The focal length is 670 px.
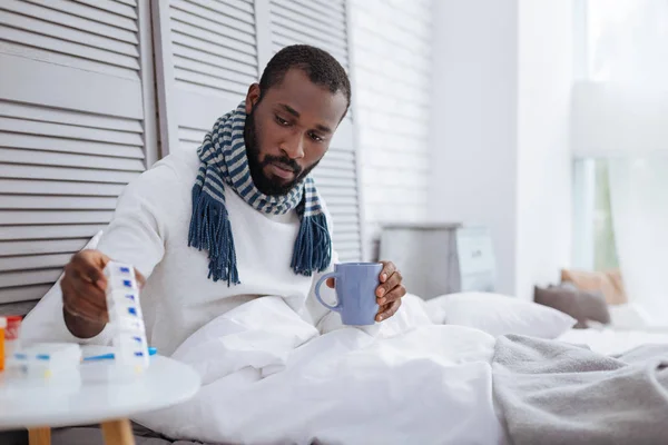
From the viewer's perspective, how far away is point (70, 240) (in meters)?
1.45

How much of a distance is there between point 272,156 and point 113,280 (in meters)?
0.58

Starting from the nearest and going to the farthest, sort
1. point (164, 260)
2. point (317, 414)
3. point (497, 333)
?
point (317, 414), point (164, 260), point (497, 333)

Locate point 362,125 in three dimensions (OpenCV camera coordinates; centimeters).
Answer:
(12, -42, 292)

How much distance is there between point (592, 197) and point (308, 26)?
2603 mm

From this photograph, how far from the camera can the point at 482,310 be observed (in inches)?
87.4

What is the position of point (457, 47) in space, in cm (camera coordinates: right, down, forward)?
(67, -96, 367)

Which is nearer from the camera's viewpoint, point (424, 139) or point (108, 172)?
point (108, 172)

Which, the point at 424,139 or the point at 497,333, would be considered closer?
the point at 497,333

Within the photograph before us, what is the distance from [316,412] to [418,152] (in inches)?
105

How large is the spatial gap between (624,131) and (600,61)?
20.3 inches

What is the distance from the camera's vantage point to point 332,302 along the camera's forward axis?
1.51 meters

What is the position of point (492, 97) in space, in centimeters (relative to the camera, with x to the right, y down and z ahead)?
(84, -66, 356)

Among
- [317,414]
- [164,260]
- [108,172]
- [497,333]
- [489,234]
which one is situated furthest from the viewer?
[489,234]

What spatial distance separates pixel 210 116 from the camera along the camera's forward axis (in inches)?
72.1

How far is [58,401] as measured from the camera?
65cm

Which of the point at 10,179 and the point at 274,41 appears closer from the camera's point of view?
the point at 10,179

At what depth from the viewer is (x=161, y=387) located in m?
0.69

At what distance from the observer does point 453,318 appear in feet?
7.27

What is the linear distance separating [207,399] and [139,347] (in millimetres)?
311

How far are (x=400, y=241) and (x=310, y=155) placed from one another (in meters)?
1.71

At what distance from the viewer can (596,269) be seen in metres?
4.27

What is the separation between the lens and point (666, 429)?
2.82 feet
